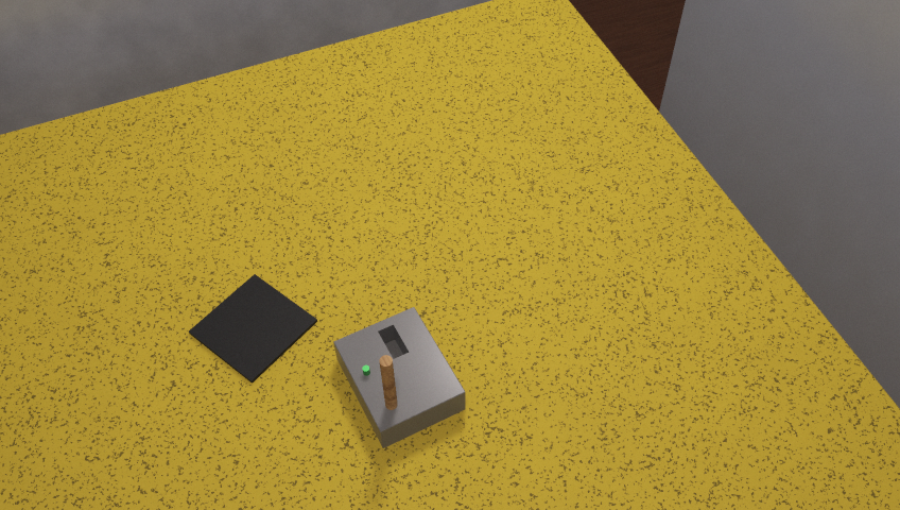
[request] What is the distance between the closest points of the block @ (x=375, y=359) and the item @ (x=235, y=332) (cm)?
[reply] 4 centimeters.
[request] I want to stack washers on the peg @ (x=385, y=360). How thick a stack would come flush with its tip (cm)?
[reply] 6 centimeters.
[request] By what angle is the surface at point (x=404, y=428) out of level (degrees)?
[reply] 90°.
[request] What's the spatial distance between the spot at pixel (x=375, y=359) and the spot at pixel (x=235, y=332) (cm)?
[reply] 12 centimeters.
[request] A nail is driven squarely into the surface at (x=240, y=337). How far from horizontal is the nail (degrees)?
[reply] 90°.
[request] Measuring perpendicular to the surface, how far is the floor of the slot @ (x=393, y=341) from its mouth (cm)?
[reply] 2 centimeters.
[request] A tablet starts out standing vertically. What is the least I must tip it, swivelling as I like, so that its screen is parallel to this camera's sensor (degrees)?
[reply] 53°.
